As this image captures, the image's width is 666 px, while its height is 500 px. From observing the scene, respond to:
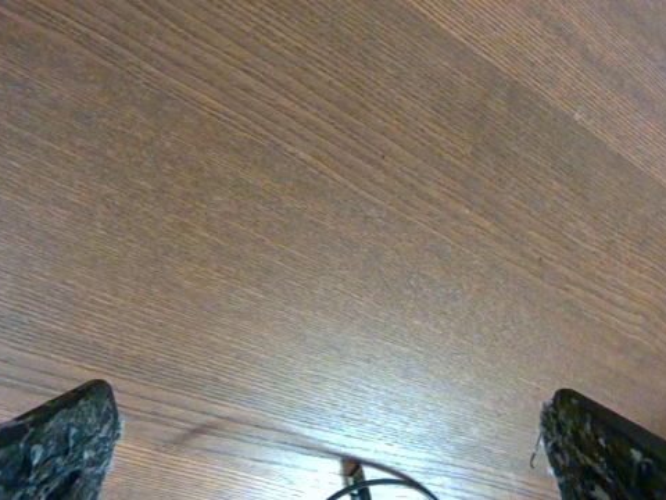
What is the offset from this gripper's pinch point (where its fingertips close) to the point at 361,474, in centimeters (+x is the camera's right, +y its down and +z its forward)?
(1.7, 10.9, 19.1)

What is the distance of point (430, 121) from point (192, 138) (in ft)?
0.43

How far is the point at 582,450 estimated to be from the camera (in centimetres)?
8.4

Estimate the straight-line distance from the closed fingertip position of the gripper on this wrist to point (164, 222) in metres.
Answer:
0.17

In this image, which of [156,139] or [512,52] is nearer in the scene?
[156,139]

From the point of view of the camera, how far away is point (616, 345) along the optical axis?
0.33m

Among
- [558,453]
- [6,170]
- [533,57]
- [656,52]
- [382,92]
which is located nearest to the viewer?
[558,453]

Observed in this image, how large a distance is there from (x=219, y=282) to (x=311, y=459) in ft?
0.41

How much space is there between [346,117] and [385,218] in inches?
2.38

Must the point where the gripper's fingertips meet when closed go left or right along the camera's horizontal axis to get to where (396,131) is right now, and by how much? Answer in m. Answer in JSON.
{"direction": "right", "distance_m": 0.035}

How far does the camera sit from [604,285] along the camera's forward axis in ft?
1.02

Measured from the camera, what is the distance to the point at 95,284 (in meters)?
0.23

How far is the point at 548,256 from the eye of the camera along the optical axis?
29.5 centimetres

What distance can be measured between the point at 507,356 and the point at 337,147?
0.18 metres

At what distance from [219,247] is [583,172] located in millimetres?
235

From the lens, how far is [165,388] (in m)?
0.24

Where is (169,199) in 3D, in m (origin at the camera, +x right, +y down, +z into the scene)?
(-0.082, -0.025, 0.227)

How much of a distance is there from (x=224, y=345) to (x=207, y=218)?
7.0cm

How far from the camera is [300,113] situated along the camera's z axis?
236mm

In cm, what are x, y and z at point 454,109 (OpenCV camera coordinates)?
(7.0, -8.1, 25.9)

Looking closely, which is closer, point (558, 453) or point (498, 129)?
point (558, 453)

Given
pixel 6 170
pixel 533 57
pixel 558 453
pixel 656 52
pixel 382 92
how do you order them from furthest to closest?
pixel 656 52 > pixel 533 57 > pixel 382 92 > pixel 6 170 > pixel 558 453

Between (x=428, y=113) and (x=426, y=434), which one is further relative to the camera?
(x=426, y=434)

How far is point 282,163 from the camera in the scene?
0.24 meters

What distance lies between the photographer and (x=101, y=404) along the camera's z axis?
8.9cm

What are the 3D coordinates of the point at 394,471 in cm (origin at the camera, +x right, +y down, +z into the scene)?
(4.0, 14.5, 29.3)

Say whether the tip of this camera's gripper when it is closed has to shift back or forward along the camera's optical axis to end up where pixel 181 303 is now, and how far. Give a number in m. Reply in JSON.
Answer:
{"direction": "forward", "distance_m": 0.142}
